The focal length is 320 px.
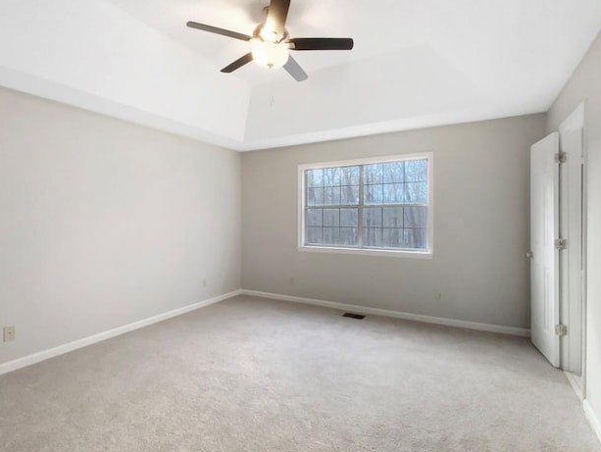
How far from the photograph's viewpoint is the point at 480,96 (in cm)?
308

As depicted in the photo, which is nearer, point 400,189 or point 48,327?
point 48,327

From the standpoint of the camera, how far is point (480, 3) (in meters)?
2.05

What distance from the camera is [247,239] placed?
553 cm

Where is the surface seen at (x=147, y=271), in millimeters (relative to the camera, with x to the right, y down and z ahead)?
(-1945, 572, 4033)

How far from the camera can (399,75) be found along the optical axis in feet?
10.4

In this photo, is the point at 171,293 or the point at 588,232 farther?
the point at 171,293

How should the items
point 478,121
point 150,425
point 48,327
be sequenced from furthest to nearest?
point 478,121
point 48,327
point 150,425

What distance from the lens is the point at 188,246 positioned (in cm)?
460

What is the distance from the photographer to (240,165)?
554 cm

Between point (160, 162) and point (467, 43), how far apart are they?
11.8ft

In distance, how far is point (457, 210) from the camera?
3.91 m

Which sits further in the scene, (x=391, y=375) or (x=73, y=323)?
(x=73, y=323)

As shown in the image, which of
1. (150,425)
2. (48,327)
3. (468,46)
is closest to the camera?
(150,425)

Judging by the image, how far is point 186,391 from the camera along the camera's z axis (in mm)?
2454

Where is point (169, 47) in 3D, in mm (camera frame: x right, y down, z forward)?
(-1216, -1653, 2913)

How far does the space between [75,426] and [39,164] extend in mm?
2332

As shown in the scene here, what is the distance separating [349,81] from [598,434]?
11.2ft

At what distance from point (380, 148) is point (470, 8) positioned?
2.29m

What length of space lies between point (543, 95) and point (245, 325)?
398 cm

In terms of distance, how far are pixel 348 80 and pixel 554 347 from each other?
3.21m

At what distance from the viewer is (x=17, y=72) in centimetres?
243

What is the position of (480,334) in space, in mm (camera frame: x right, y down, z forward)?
(2043, 1231, 3620)
